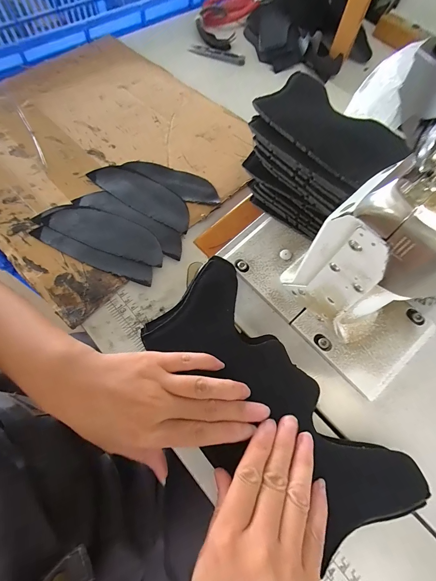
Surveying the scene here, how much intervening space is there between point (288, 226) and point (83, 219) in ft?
0.774

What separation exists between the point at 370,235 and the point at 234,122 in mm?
347

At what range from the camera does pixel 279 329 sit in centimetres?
29.2

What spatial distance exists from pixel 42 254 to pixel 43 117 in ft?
0.742

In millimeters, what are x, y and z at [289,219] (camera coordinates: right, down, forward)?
(78, -77, 309)

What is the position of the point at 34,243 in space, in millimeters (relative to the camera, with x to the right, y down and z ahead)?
(-203, -52, 317)

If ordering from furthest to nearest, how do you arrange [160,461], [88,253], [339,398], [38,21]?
[38,21] → [88,253] → [339,398] → [160,461]

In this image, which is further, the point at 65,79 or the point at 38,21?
the point at 38,21

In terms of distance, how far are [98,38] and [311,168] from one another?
53.2cm

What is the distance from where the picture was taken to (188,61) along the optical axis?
1.732 feet

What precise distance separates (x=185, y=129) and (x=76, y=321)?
0.299 meters

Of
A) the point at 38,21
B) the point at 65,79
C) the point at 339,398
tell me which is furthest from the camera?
the point at 38,21

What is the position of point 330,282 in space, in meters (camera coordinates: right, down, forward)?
(0.086, -0.006, 0.218)

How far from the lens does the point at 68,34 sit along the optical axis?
0.450m

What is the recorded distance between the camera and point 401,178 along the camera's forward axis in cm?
13.6

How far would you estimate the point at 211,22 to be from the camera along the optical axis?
0.526 meters

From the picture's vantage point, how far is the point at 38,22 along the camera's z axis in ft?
2.453

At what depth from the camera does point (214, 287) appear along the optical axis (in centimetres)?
27.9

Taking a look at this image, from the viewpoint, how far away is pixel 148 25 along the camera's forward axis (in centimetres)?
54.4

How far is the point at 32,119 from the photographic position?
39.6 centimetres

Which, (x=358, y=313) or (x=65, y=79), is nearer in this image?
(x=358, y=313)

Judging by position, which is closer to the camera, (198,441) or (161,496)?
(198,441)

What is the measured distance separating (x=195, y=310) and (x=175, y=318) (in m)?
0.020
